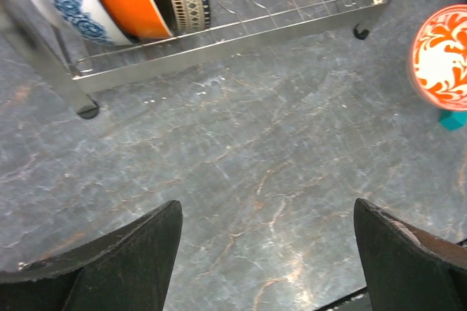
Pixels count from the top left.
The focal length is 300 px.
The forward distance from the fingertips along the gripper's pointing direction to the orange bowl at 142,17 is 7.7 inches.
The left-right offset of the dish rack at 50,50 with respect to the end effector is 6.6 inches left.
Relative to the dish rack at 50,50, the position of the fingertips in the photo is lower.
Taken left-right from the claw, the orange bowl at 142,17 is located 4.4 inches left.
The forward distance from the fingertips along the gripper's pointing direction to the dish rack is 5.5 inches.
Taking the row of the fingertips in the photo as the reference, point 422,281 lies below it.
